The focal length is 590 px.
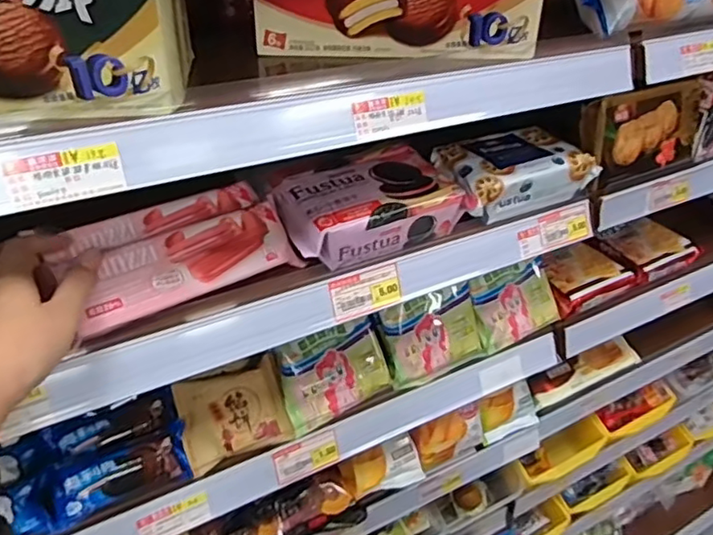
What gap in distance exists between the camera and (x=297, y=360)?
2.133 feet

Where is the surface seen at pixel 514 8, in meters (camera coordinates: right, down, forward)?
(0.135, -0.220, 0.480)

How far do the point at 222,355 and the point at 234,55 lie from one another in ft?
0.98

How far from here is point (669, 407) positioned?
1.07m

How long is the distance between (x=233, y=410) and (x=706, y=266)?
0.72 meters

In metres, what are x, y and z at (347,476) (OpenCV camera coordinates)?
(-0.009, 0.248, 0.741)

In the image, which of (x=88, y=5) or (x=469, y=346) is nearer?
(x=88, y=5)

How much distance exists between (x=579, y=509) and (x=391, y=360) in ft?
2.36

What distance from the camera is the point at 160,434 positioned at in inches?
23.21

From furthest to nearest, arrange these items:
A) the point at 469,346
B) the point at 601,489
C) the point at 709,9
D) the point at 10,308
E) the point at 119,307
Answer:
the point at 601,489, the point at 469,346, the point at 709,9, the point at 119,307, the point at 10,308

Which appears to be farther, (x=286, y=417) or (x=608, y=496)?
(x=608, y=496)

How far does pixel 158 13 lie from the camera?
0.35 metres

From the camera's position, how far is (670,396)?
107.7cm

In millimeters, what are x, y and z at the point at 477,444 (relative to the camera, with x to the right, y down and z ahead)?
(164, 234, 819)

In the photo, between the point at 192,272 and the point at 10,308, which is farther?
the point at 192,272

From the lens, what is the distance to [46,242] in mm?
469

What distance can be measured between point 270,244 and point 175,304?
9.5 centimetres

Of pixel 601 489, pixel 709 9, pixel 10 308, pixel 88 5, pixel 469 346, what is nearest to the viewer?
pixel 88 5

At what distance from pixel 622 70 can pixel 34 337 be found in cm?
54.0

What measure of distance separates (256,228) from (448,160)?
21.8 cm

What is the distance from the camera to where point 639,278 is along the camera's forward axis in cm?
81.0

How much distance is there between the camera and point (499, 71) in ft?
1.67

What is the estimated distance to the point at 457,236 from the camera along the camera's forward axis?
600 mm
